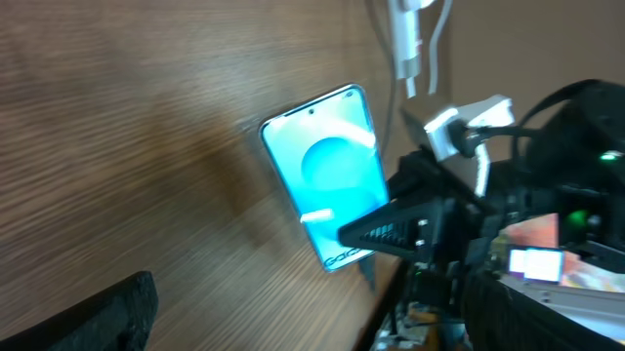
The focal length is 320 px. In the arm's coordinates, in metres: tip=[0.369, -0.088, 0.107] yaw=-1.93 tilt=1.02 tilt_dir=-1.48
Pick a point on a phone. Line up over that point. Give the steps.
Phone: pixel (317, 137)
Going straight down, the gripper lands at: (116, 227)
Error right in the image ~ 0.097 m
Error up in the image ~ 0.050 m
Image right, in the arm's axes = (cos(yaw), sin(yaw)) = (cos(-1.93), sin(-1.93)) = (-0.352, -0.936)
Image up, in the arm's axes = (-sin(yaw), cos(yaw)) = (0.936, -0.352)
Move = error right * image right + error up * image up = 0.097 * (-0.352, -0.936) + 0.050 * (0.936, -0.352) = (0.013, -0.108) m
New position = tip + move = (0.369, -0.088) + (0.013, -0.108) = (0.382, -0.196) m
Length of the move = sqrt(0.013**2 + (-0.108)**2) = 0.109 m
Lined up before moving (within 0.02 m)? 0.109 >= 0.02, so no
